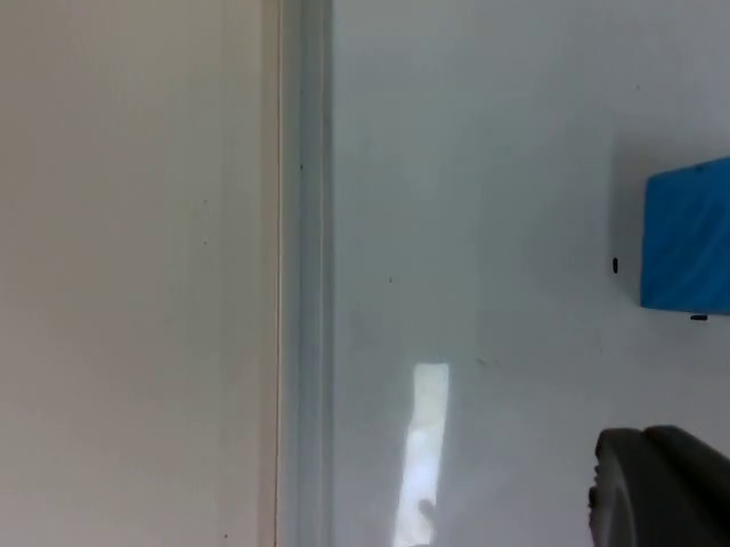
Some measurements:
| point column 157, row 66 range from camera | 22.4 centimeters |
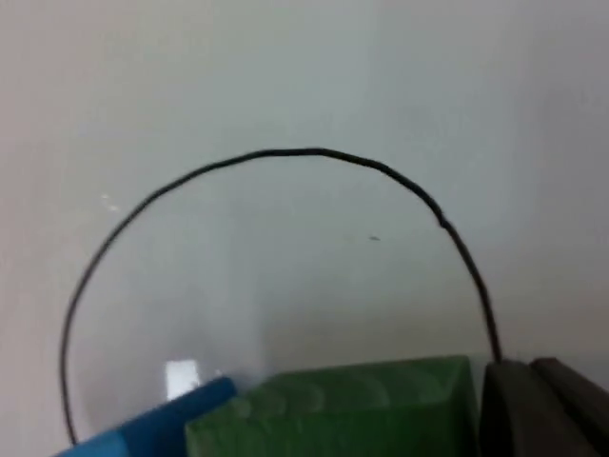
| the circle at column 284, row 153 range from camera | 15.4 centimeters |
